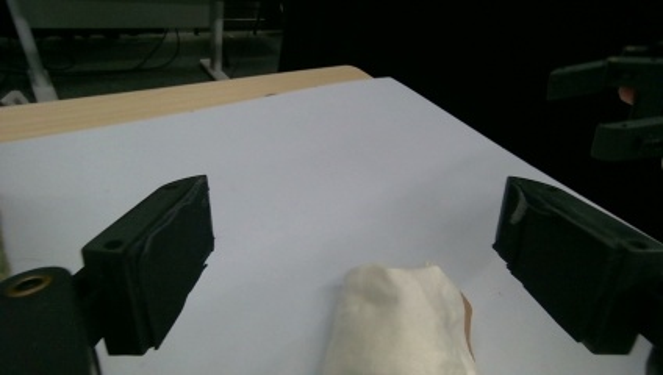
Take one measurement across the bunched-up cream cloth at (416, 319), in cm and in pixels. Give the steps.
True size: about 8.6 cm
Opposite edges: (335, 319), (466, 319)
Size in pixels = 466 - 335 = 131 px
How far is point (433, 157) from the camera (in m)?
0.472
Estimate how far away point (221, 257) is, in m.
0.274
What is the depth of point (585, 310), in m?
0.070
